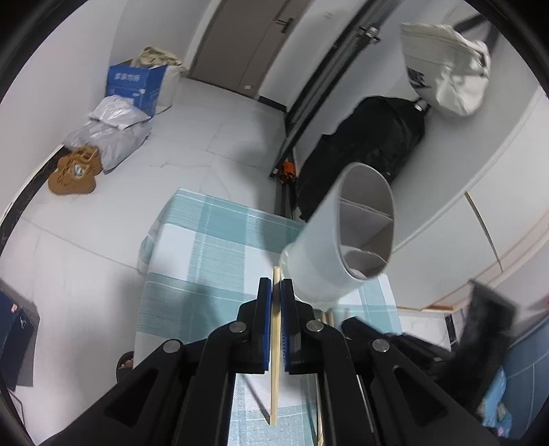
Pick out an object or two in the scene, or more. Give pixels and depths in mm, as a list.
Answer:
- black bag [364, 154]: 456 mm
- white round utensil holder [337, 236]: 203 mm
- blue box [135, 85]: 716 mm
- checked tablecloth [212, 247]: 275 mm

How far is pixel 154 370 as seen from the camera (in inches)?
1.93

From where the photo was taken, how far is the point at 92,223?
55.9 centimetres

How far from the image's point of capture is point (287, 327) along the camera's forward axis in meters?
0.078

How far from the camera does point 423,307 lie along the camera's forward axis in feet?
3.148

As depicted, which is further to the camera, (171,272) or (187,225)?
(187,225)

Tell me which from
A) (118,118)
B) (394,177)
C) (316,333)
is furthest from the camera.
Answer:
(118,118)

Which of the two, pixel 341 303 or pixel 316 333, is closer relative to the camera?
pixel 316 333

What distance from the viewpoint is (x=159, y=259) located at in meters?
0.227

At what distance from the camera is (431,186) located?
1.285 feet

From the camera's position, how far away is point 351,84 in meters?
0.879

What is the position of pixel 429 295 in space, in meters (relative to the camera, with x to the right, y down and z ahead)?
(0.756, 0.297, 0.792)

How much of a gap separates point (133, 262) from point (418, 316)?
1.608m

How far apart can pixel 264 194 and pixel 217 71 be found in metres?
1.847

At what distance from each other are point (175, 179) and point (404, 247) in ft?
3.030

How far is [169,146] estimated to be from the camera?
981mm

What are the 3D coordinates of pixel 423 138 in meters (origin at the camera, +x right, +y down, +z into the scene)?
(0.407, -0.260, 0.424)

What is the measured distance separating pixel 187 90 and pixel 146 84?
1007 millimetres
